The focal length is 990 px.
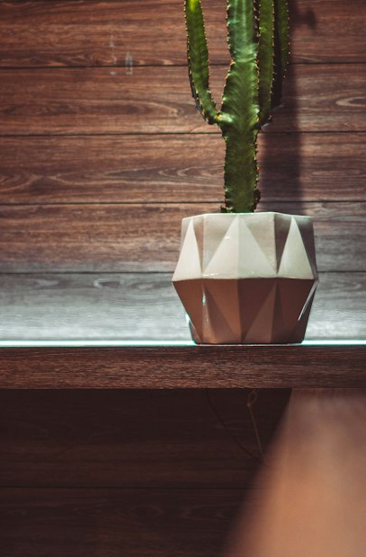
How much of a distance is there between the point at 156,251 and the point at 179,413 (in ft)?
1.02

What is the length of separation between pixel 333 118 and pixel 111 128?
0.43 m

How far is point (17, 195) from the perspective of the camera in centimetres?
195

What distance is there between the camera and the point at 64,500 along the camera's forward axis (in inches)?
73.5

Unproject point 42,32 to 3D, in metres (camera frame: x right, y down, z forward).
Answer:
(-0.28, -0.49, 1.95)

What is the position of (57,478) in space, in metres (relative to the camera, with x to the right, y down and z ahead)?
(-0.23, 0.37, 1.87)

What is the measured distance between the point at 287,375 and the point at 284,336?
0.37ft

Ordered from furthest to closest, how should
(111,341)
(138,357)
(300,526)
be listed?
(111,341)
(138,357)
(300,526)

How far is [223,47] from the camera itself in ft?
6.24

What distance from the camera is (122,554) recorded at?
1.84 metres

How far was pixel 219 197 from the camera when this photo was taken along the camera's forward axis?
1.90 m

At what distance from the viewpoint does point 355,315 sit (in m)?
1.86

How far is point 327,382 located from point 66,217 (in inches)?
29.8

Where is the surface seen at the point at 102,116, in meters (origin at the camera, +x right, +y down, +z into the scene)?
(-0.16, -0.32, 1.94)

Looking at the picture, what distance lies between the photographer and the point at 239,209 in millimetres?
1532

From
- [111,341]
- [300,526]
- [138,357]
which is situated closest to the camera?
[300,526]

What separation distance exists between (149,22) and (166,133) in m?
0.22

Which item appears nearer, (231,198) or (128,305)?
(231,198)

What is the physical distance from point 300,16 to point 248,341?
729 mm

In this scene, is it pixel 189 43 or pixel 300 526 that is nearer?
pixel 300 526

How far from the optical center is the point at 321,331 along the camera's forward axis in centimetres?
185

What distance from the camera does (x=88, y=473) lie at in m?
1.86

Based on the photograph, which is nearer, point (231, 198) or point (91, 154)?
point (231, 198)
